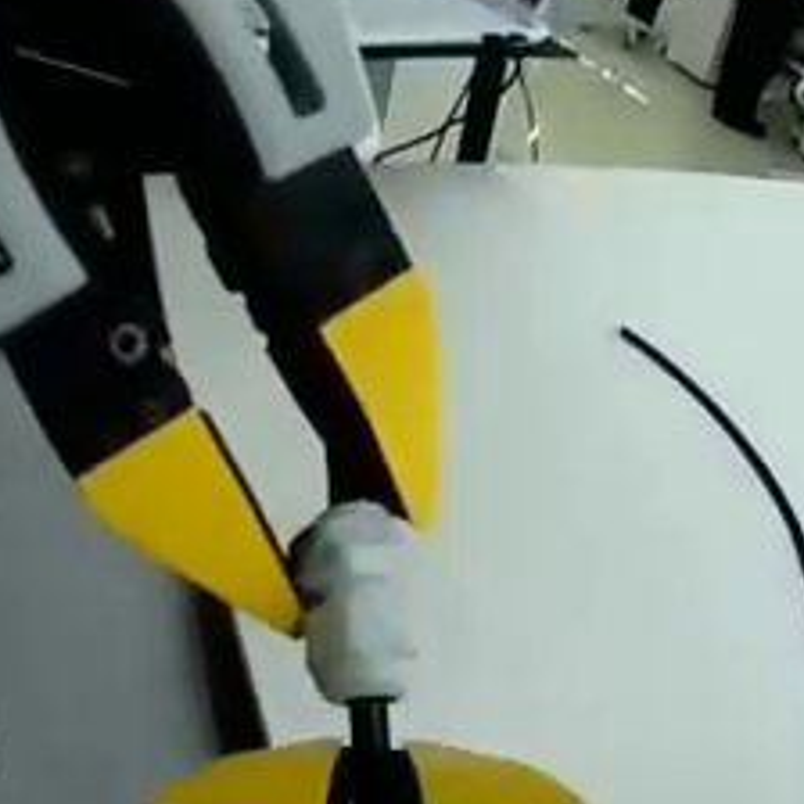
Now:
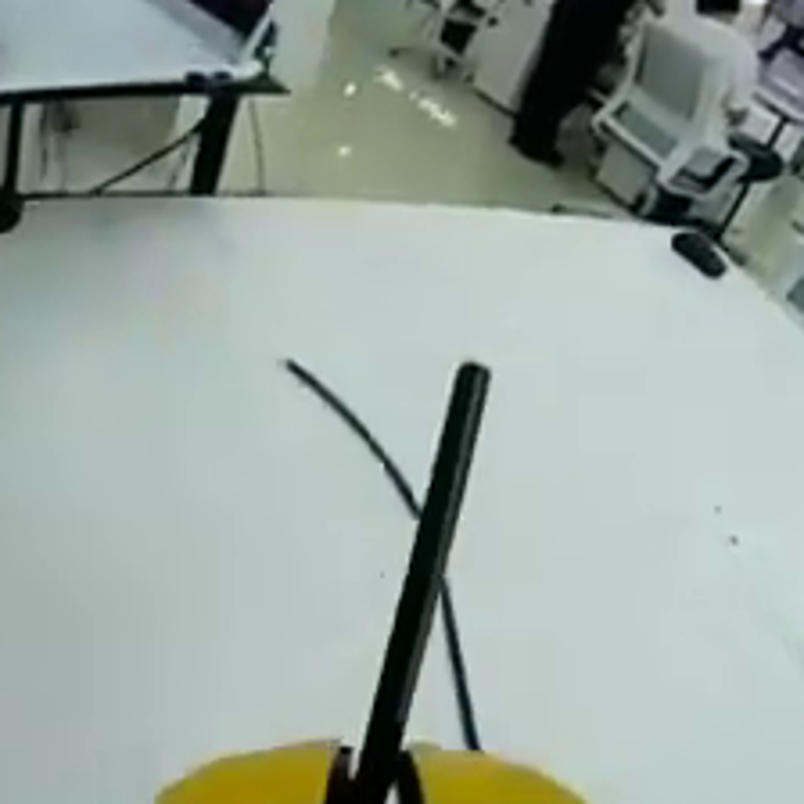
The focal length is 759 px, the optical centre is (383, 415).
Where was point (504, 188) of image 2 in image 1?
[721, 159]
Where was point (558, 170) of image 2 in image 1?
[763, 142]
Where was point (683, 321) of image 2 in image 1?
out of view
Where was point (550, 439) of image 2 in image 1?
out of view
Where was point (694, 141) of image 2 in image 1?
out of view
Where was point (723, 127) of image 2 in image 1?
out of view
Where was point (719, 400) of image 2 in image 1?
out of view
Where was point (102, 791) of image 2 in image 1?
hidden
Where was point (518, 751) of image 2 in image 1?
out of view
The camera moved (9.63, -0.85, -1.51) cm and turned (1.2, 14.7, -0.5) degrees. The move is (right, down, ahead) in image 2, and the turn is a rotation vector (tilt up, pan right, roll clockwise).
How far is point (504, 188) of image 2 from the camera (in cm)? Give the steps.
In image 1: (721, 159)
Lens distortion: too large to triangulate
Depth ≈ 337.0 cm
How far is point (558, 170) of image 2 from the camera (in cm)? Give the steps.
In image 1: (763, 142)
Lens distortion: too large to triangulate
Depth ≈ 386.8 cm
